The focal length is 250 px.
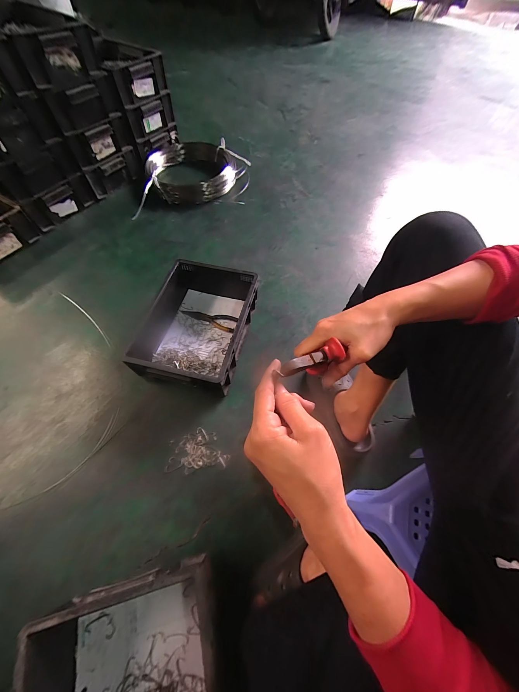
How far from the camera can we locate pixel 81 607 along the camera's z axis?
0.36 meters

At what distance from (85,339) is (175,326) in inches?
10.08

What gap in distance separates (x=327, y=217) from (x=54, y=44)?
0.98 meters

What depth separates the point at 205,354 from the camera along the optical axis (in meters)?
0.70

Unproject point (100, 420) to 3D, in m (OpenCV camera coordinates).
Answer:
(-0.391, 0.182, 0.624)

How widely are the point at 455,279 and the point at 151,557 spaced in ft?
2.17

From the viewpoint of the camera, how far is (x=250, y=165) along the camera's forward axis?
115.4 cm

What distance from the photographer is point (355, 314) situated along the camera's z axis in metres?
0.27

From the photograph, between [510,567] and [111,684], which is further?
[111,684]

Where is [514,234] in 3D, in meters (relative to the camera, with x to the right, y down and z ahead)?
(1.488, -0.651, 1.485)

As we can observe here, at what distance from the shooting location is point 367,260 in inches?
34.91

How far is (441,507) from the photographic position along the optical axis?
335 mm

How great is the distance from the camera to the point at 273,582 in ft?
1.40

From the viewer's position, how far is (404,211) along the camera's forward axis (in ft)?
4.21

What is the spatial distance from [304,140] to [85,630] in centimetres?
191.4

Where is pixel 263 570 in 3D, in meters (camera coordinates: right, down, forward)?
(0.006, 0.394, 0.447)

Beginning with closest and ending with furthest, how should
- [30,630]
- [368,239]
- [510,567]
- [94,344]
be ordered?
[510,567] → [30,630] → [94,344] → [368,239]

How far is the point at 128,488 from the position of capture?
0.55m

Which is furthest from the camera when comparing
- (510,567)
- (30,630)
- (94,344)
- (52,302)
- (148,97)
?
(148,97)

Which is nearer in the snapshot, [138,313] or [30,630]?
[30,630]

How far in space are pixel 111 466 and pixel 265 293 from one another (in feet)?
1.99

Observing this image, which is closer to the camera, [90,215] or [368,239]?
[368,239]

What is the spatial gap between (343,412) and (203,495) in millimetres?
342
